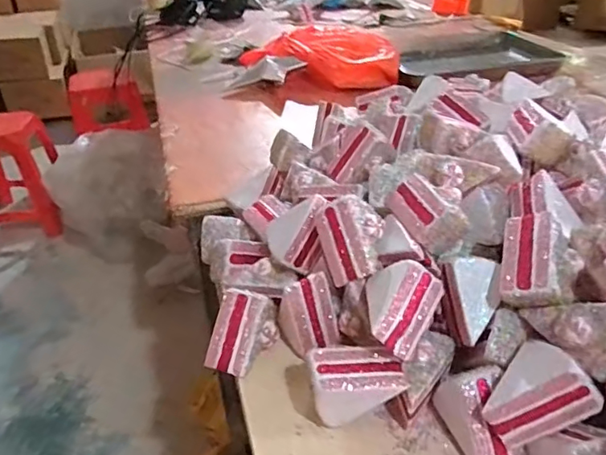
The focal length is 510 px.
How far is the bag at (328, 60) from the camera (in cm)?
128.9
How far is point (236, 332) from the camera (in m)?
0.51
